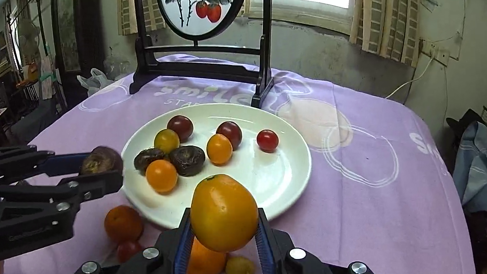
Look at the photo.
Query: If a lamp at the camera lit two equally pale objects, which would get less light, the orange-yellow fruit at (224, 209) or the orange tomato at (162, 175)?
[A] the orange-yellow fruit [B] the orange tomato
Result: [B]
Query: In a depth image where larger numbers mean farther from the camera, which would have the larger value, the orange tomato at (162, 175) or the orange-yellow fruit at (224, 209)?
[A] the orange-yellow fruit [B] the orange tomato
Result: [B]
